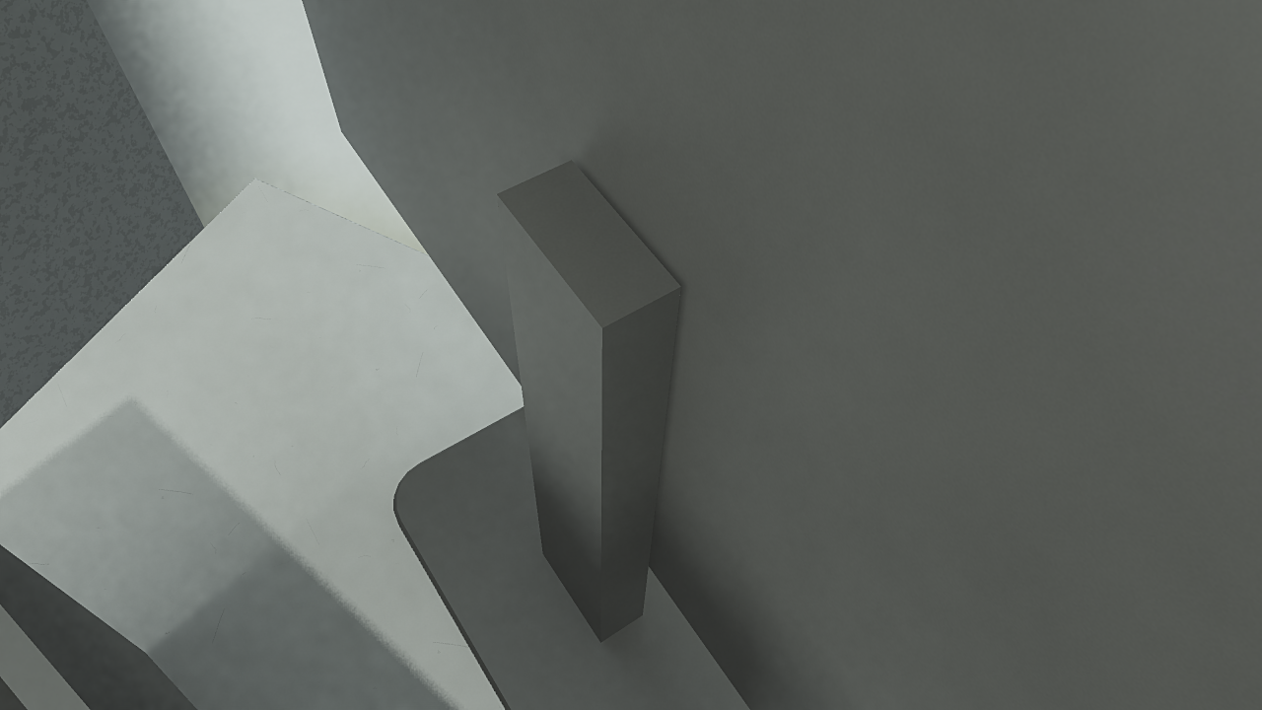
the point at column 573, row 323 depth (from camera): 10.6 inches.
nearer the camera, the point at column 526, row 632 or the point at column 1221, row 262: The point at column 1221, row 262.
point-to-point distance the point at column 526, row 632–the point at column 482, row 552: 1.9 inches.
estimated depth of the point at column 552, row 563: 19.2 inches.
